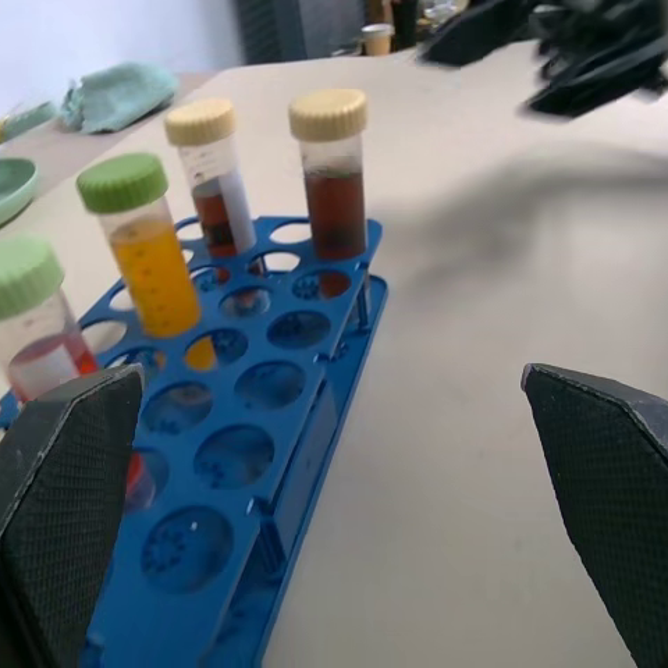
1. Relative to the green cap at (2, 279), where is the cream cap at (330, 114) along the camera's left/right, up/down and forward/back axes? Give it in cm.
9.7 cm to the right, 7.5 cm up, 7.2 cm forward
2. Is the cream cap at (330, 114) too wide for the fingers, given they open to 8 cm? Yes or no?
no
